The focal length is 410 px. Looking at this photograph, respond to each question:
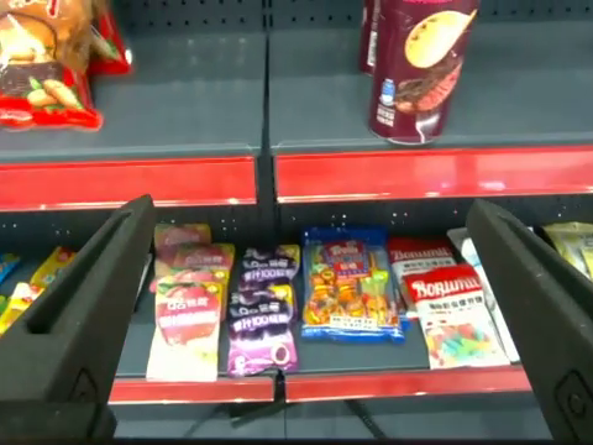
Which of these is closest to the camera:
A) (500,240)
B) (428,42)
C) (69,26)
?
(500,240)

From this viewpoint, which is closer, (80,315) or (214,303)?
(80,315)

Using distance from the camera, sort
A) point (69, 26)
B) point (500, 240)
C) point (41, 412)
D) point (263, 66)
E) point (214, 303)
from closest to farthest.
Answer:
1. point (41, 412)
2. point (500, 240)
3. point (69, 26)
4. point (263, 66)
5. point (214, 303)

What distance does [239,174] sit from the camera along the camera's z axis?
33.9cm

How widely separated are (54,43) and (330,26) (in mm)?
334

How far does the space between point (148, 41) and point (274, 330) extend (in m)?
0.46

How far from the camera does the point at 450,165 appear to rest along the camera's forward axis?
33.9 cm

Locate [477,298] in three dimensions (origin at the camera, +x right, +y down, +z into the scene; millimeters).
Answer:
(301, 127, 680)

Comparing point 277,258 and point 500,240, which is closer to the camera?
point 500,240

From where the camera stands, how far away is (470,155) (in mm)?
336

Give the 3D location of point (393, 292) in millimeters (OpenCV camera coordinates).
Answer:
(165, 119, 693)

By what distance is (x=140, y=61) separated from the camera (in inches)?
19.09

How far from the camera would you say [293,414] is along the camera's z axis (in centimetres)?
93.7

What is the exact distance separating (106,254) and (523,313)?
10.4 cm

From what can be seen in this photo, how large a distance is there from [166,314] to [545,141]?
56.7 centimetres

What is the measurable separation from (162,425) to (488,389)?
2.284 ft

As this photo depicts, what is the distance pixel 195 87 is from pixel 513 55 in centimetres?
34.9

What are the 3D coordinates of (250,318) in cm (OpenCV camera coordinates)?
(-7.7, 15.9, 66.9)

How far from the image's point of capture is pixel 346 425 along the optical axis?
925 mm

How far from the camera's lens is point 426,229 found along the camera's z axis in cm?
81.0

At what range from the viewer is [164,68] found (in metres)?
0.47

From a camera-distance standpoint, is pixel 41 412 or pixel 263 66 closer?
pixel 41 412

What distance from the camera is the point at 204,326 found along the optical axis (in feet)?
2.12
